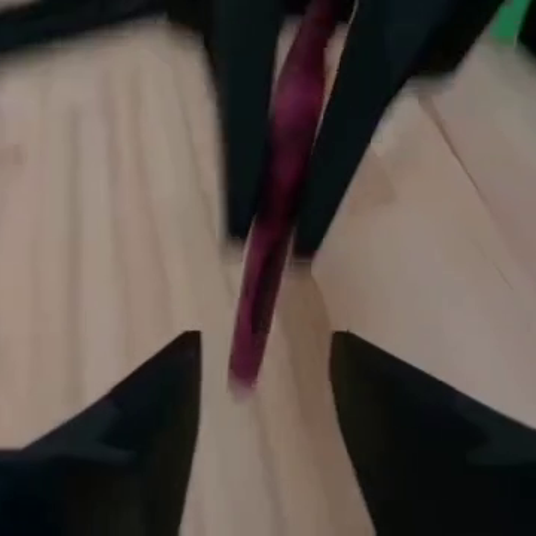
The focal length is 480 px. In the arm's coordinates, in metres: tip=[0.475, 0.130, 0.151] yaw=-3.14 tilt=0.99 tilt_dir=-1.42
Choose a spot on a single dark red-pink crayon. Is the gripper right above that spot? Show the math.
Single dark red-pink crayon: at (271, 209)
Going straight down, the gripper lands at: (322, 489)
Offset right in the picture ≈ 0.005 m, after correcting for the viewing angle (in raw pixels, the point is left of the landing spot)
Offset up in the picture ≈ 0.016 m
Picture right, in the arm's axes = (cos(yaw), sin(yaw)) = (cos(-3.14), sin(-3.14)) = (-1.000, -0.002)
Picture up, in the arm's axes = (-sin(yaw), cos(yaw)) = (0.002, -1.000)
Move = offset right × picture right + offset up × picture up = 0.005 × (-1.000, -0.002) + 0.016 × (0.002, -1.000) = (-0.005, -0.016) m
Target = tip + move = (0.475, 0.130) + (-0.005, -0.016) = (0.470, 0.114) m
Distance to move = √((-0.005)² + (-0.016)²) = 0.017 m
Lined up (within 0.02 m)? 0.017 < 0.02, so yes
